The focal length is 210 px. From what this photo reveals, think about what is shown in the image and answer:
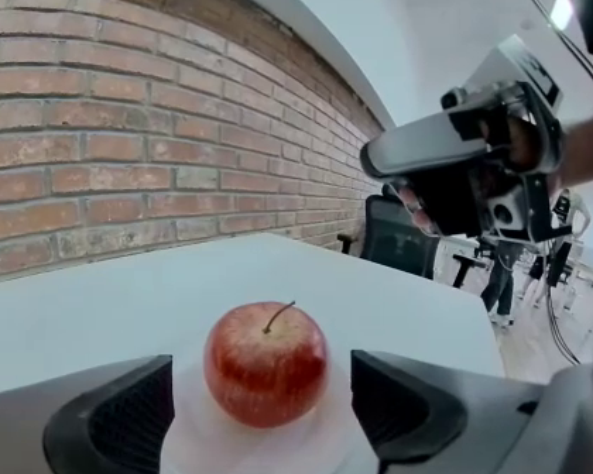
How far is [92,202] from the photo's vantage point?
27.6 cm

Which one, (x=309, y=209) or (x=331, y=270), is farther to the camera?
(x=309, y=209)

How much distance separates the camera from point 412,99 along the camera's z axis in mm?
1743

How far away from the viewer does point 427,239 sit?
116.0 centimetres

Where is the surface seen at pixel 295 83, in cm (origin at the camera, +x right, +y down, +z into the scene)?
(1.0, -52.3, 65.9)

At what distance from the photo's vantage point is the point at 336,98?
35.46 inches

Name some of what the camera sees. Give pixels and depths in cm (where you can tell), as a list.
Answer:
- brick wall (31,141)
- red apple (266,363): 8.7 cm
- small white plate (243,471)

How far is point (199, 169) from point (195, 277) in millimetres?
264

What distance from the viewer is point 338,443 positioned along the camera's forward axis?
10.6cm

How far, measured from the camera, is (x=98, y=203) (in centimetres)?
28.5

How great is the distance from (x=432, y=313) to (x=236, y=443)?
312 millimetres

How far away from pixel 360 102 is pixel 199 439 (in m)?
1.45

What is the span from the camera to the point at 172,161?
1.288 ft

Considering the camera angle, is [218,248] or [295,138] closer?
[218,248]

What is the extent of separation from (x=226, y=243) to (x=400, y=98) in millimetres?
1616

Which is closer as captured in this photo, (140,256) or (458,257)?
(140,256)

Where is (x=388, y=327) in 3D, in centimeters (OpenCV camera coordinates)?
(11.9, 11.2, 24.7)

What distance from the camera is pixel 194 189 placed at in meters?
0.45
